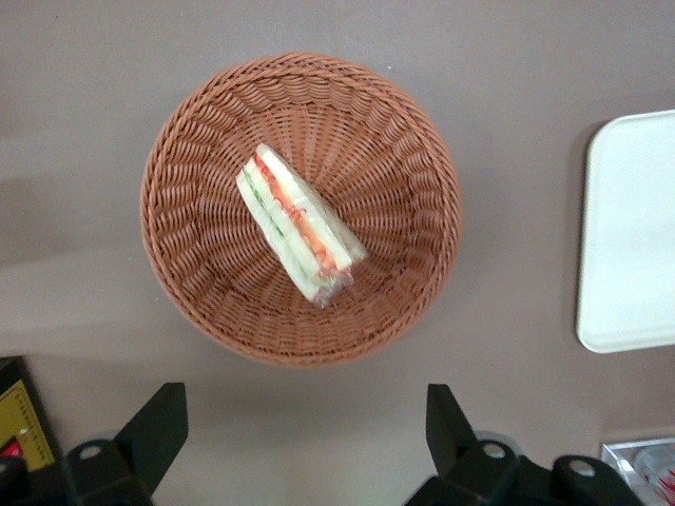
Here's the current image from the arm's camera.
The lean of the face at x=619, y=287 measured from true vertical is 89 deg.
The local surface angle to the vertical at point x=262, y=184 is 45 deg.
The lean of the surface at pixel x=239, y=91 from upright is 28 deg.
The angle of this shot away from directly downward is 17 deg.
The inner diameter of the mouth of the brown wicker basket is 27 cm.
